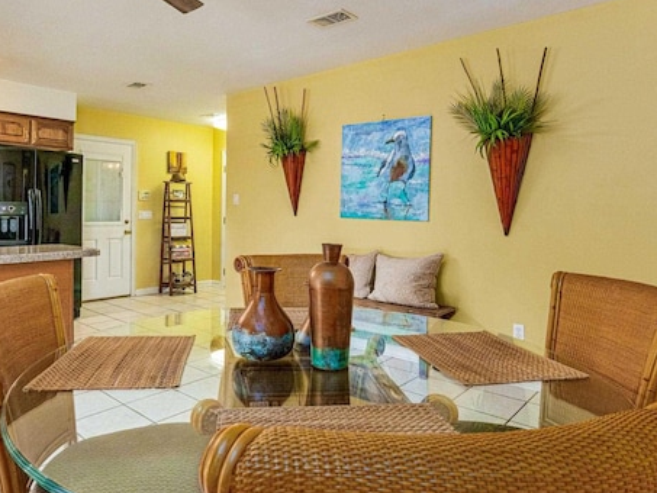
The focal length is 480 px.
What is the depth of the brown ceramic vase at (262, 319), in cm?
134.2
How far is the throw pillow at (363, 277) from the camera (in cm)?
377.5
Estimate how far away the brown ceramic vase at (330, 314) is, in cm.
133.2
